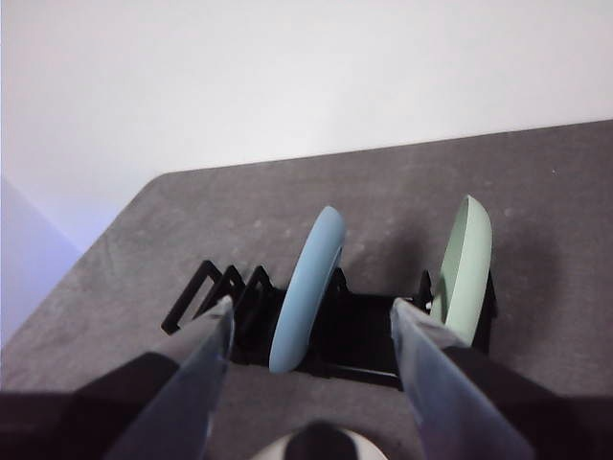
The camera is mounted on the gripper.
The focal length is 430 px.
Input: Quick one: depth of the pale green plate, in inches? Use a full sentence. If something is missing from the image, reply "absent".
Output: The camera sees the pale green plate at a depth of 13.1 in.
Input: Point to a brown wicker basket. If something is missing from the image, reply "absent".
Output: absent
Input: Of point (83, 121) and point (142, 438), is the latter farther from the camera? (yes/no)
Output: no
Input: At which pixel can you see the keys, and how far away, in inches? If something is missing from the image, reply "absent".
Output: absent
